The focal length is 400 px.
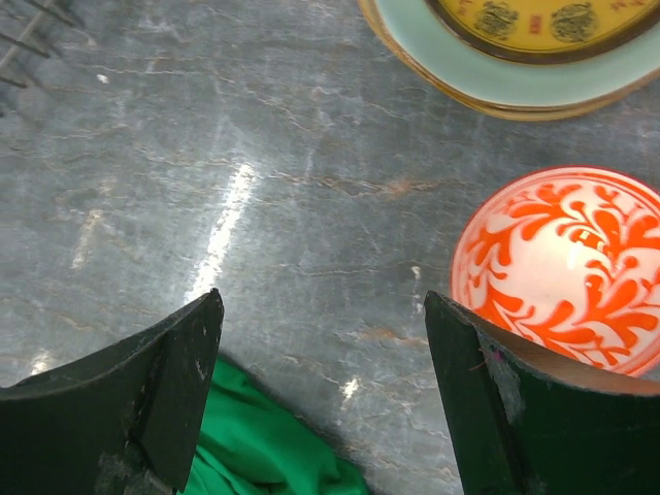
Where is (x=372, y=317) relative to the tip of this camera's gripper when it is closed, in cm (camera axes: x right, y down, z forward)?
(3.3, 2.7, 12.9)

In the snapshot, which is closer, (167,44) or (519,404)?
(519,404)

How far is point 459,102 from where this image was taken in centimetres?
25.5

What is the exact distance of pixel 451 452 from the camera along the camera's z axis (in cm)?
27.8

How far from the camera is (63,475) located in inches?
2.47

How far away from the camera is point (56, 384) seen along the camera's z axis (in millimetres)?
71

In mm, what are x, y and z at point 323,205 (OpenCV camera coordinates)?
(-3, -29, 276)

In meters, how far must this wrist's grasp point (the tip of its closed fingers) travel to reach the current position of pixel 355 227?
0.13

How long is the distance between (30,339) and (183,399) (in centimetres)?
30.3

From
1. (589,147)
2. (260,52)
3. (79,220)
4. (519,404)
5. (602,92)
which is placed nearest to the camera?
(519,404)

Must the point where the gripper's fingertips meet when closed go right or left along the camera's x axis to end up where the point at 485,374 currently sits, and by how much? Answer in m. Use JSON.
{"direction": "right", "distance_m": 0.039}

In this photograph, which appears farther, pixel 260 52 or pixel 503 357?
pixel 260 52

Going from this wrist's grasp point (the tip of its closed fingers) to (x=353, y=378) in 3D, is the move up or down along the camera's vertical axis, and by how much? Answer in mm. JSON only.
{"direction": "down", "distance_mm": 72}

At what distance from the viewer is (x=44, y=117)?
1.006ft

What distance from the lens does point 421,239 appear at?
0.877 feet

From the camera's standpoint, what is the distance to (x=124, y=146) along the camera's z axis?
29.7cm

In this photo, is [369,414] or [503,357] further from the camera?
[369,414]

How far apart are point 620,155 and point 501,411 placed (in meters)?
0.23

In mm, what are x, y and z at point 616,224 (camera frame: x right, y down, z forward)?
(156, -13, 216)

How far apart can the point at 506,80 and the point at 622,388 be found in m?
0.20

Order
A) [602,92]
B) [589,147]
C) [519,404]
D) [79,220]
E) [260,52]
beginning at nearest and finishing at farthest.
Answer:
[519,404]
[602,92]
[589,147]
[260,52]
[79,220]

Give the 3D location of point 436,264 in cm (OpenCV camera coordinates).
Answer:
(7.2, 1.1, 26.7)

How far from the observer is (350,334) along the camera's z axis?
0.924 ft

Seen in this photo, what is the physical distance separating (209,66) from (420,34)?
0.479 ft

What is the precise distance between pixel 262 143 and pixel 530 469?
249 mm

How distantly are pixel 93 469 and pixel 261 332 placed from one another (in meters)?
0.23

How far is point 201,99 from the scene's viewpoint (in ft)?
0.93
